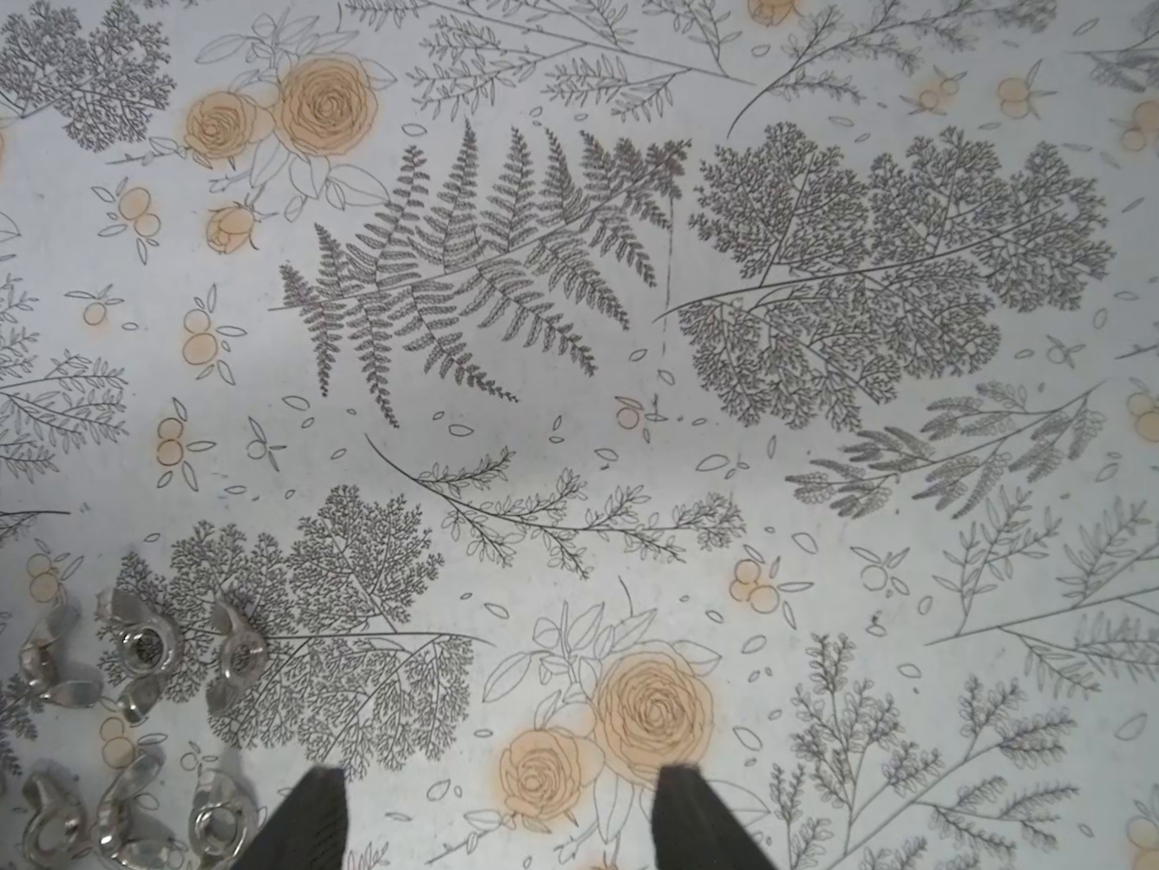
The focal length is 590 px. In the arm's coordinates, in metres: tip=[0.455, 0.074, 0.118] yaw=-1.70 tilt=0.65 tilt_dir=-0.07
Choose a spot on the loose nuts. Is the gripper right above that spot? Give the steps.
Loose nuts: at (56, 667)
Where the gripper would land: (515, 694)
Error right in the image ≈ -0.157 m
Error up in the image ≈ 0.006 m
Image right, in the arm's axes = (cos(yaw), sin(yaw)) = (cos(-1.70), sin(-1.70)) = (-0.129, -0.992)
Image up, in the arm's axes = (-sin(yaw), cos(yaw)) = (0.992, -0.129)
Move = error right · image right + error up · image up = -0.157 · (-0.129, -0.992) + 0.006 · (0.992, -0.129) = (0.026, 0.155) m
Goal = tip + move = (0.455, 0.074) + (0.026, 0.155) = (0.481, 0.229) m
Length of the move = √(0.026² + 0.155²) = 0.157 m
Lined up (within 0.02 m)? 0.157 ≥ 0.02, so no
